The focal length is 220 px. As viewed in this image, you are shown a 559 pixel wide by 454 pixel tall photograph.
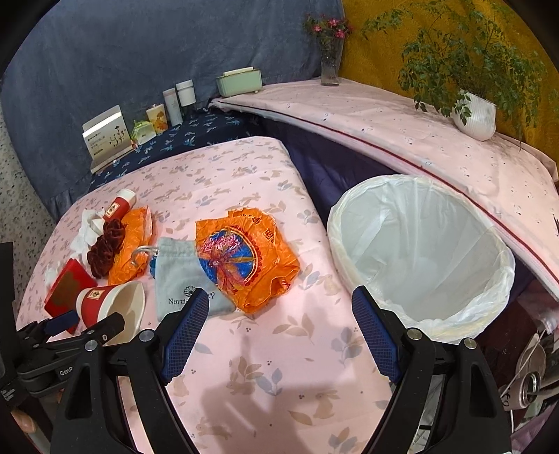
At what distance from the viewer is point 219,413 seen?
0.401 ft

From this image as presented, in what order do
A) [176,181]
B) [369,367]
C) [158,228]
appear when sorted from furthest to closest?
1. [176,181]
2. [158,228]
3. [369,367]

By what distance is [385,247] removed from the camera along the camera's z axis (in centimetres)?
37.3

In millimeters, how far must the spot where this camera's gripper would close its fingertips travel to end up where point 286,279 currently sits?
61

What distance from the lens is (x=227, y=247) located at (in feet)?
0.71

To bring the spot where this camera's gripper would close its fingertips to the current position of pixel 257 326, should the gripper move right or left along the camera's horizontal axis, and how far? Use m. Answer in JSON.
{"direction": "left", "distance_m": 0.021}

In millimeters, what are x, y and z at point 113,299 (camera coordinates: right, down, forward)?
(-158, 61, 153)

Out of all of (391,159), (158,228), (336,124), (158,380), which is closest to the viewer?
(158,380)

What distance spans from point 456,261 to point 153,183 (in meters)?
0.58

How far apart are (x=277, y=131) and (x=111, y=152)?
71.0 centimetres

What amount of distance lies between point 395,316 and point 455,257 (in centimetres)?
30.2

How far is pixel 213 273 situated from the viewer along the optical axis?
0.20 metres

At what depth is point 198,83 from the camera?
799mm

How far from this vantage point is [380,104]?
56.2 cm

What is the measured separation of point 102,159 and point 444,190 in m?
1.08

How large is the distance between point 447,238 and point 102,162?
1.07m

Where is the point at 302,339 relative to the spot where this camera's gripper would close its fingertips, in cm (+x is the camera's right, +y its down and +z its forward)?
(1.6, 5.0, 3.5)

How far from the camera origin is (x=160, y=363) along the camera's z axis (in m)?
0.06

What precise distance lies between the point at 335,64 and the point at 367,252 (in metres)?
1.03

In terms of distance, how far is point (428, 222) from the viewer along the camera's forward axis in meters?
0.31

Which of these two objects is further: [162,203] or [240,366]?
[162,203]

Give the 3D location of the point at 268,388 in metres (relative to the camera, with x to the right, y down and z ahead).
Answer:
(-0.010, 0.120, 0.138)

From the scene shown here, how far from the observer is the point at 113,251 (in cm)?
22.5

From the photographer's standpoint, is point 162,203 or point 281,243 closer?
point 281,243

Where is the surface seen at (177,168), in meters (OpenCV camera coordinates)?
(-0.221, -0.141, 0.411)

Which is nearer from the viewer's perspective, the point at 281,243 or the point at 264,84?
the point at 281,243

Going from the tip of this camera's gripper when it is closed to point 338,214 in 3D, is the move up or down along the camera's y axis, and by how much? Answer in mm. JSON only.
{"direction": "up", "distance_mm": 59}
